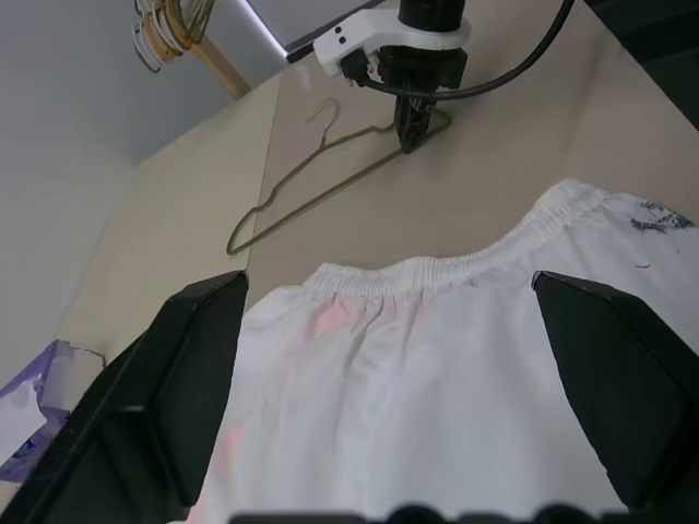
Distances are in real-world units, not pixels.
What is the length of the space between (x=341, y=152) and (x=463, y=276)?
25.0 centimetres

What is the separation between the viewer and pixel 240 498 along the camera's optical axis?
10.73 inches

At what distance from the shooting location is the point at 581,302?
0.086m

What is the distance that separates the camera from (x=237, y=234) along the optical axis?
0.520m

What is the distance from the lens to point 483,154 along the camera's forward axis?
1.166 feet

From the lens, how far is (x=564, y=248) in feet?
0.845

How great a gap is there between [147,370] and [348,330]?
0.867 ft

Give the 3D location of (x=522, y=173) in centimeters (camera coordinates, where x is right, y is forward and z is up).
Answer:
(12.8, 32.2, 6.7)

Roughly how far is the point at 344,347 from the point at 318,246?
13.2 cm

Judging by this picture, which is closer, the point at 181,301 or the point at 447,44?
the point at 181,301

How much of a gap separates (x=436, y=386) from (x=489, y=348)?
0.038 metres

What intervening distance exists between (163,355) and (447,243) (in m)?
0.283

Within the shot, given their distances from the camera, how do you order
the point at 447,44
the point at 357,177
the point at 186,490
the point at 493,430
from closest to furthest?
the point at 186,490
the point at 493,430
the point at 447,44
the point at 357,177

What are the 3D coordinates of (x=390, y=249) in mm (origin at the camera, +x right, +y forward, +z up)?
(33, 360, 11)

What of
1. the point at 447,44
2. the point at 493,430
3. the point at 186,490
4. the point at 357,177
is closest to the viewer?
the point at 186,490

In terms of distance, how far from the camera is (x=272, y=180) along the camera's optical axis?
543 mm

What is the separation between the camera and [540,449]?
0.210 m

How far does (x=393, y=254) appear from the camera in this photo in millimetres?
353

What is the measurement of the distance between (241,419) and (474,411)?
7.07 inches

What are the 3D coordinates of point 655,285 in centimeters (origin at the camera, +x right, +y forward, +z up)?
(15.5, 21.8, -1.2)

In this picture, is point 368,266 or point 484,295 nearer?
point 484,295

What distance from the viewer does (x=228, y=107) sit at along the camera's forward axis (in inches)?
31.62

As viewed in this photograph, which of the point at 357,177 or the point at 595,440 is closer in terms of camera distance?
the point at 595,440
